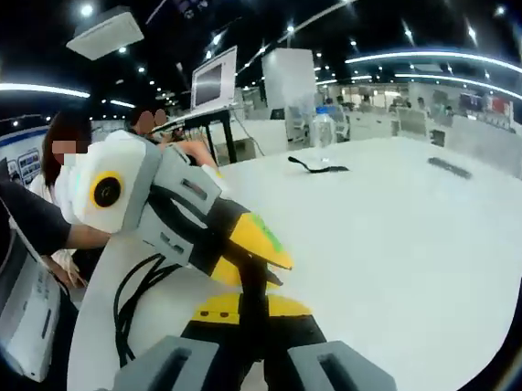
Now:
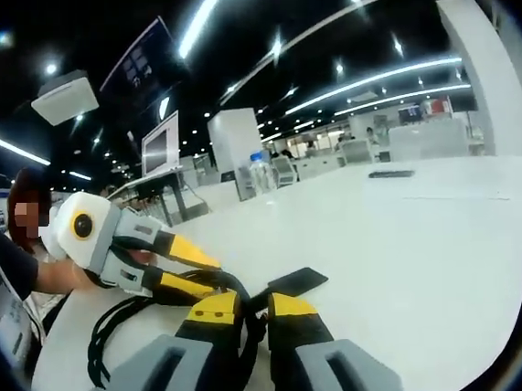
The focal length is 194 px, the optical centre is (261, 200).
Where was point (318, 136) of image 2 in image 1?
[374, 92]
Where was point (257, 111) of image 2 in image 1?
[315, 55]
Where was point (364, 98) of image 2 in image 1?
[428, 68]
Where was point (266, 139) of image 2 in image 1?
[321, 82]
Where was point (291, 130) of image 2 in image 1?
[347, 79]
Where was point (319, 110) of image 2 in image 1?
[379, 67]
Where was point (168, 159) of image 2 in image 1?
[222, 93]
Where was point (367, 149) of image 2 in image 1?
[424, 123]
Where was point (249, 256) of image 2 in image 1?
[306, 225]
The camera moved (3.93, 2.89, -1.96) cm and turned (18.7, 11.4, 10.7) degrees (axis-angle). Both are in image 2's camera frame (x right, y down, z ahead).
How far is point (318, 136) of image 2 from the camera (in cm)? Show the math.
Same point in image 1: (374, 92)
Lens distortion: too large to triangulate
Depth ≈ 506.3 cm
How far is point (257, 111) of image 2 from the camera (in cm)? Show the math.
Same point in image 1: (315, 55)
Lens distortion: too large to triangulate
Depth ≈ 519.6 cm
